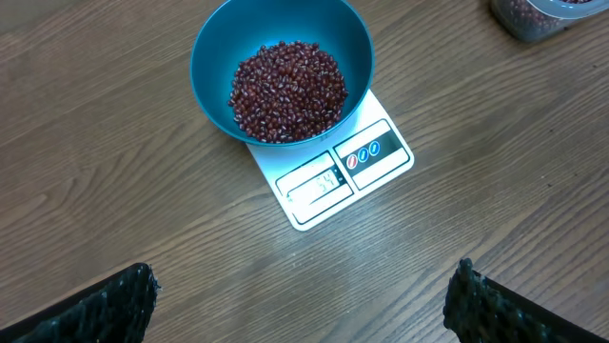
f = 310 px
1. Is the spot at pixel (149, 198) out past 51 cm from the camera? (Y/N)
N
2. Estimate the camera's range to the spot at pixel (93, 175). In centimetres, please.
The camera is 37.2 cm from the spot at pixel (93, 175).
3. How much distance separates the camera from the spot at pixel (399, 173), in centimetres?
Looks like 33.6 cm.
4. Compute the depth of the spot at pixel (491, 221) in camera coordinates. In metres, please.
Around 0.331 m.
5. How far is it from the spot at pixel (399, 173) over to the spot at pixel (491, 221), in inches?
Approximately 4.4 in.
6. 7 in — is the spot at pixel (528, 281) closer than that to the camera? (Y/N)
N
